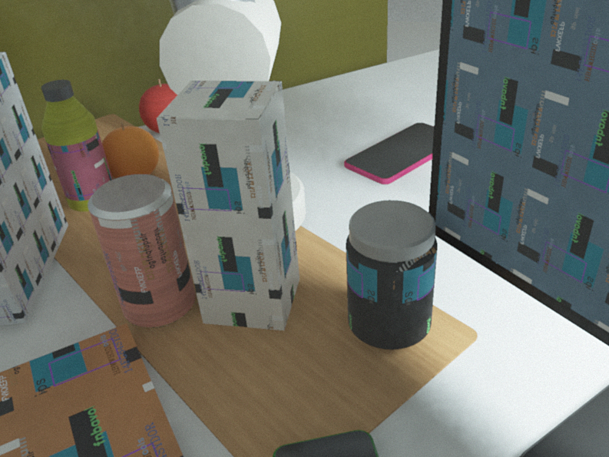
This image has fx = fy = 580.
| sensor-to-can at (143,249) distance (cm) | 46.1 |
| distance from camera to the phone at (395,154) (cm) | 73.1 |
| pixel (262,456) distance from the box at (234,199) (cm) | 18.2 |
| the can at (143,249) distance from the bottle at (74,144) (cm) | 23.7 |
